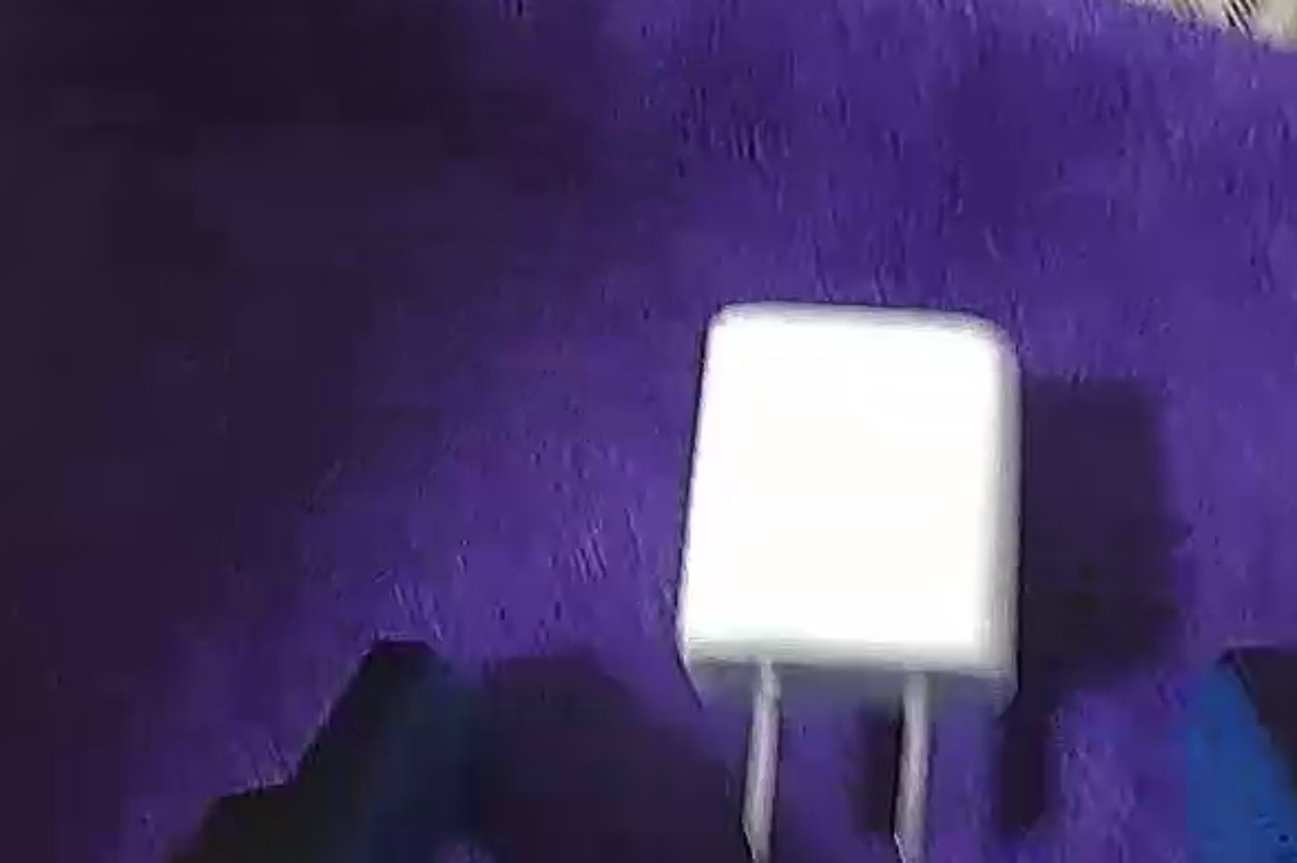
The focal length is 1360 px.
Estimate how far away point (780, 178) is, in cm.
13.3
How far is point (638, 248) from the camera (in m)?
0.141
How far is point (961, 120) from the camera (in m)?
0.123
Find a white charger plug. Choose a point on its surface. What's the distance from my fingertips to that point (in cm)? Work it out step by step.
Where the fingertips would meet: at (837, 692), depth ~ 12.9 cm
White charger plug: at (853, 496), depth ~ 10.7 cm
Ahead = object depth - fingertip depth = 10.7 - 12.9 = -2.2 cm
Right of the fingertips ~ 0.1 cm
Down from the fingertips ~ -2.2 cm
Straight-line distance = sqrt(ahead**2 + right**2 + down**2) = sqrt((-2.2)**2 + 0.1**2 + (-2.2)**2) = 3.1 cm
